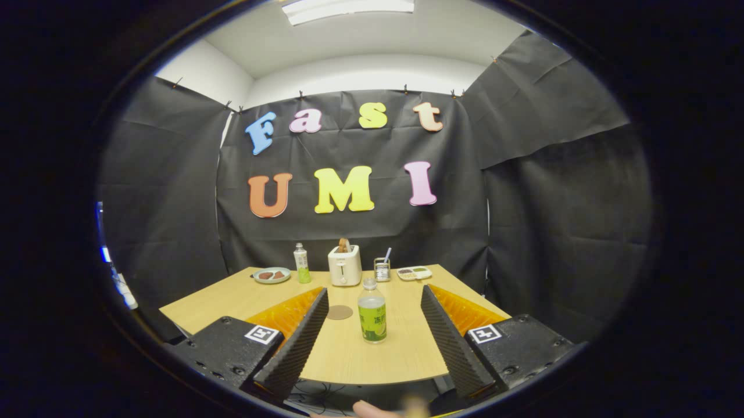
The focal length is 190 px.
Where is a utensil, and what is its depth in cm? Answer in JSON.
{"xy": [382, 269], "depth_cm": 81.7}
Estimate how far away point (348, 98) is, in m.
1.092
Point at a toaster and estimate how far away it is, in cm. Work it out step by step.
Position in the image: (345, 265)
Endpoints: (329, 267), (361, 264)
Size in the image = √((361 - 329)² + (267 - 264)²) = 32 px
True size ≈ 13.9 cm
Distance = focal length · true size / size in the image = 190 · 13.9 / 32 = 82.5 cm
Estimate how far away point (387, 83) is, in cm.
112.7
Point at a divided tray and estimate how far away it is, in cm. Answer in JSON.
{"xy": [414, 273], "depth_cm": 82.1}
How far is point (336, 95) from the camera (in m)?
1.087
